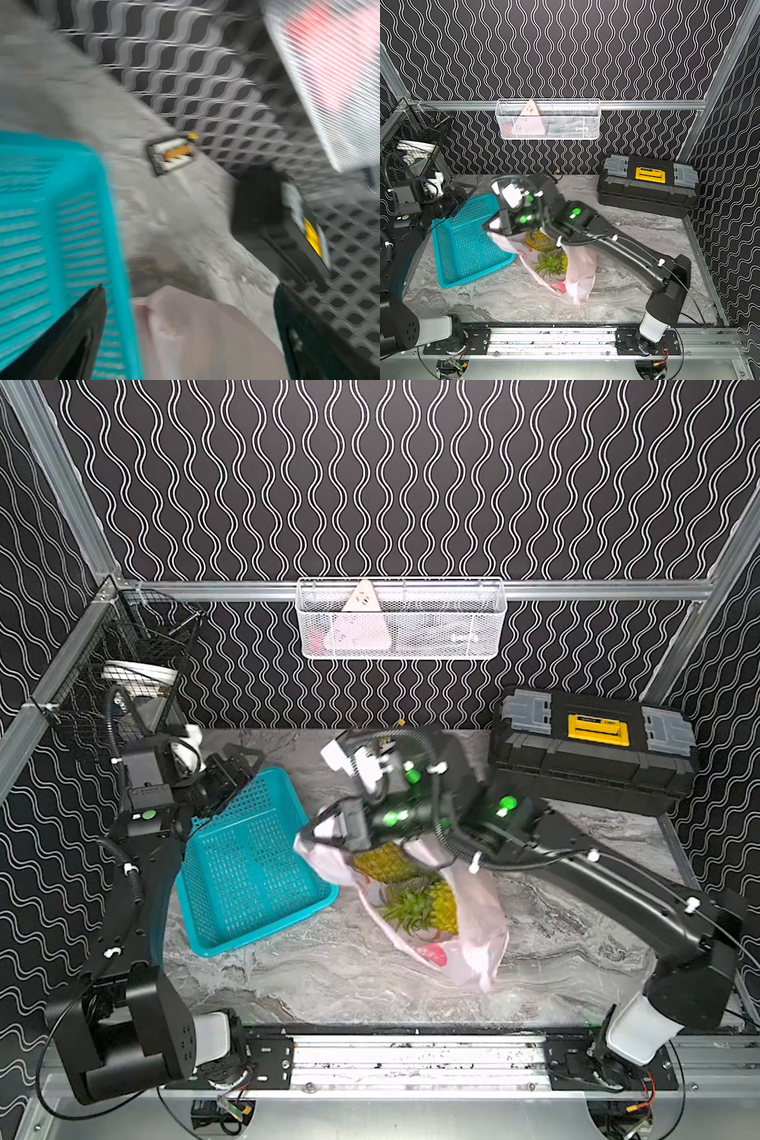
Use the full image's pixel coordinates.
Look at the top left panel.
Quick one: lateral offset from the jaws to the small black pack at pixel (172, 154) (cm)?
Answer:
left 4.6
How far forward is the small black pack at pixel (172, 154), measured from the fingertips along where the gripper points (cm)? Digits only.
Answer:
40.9
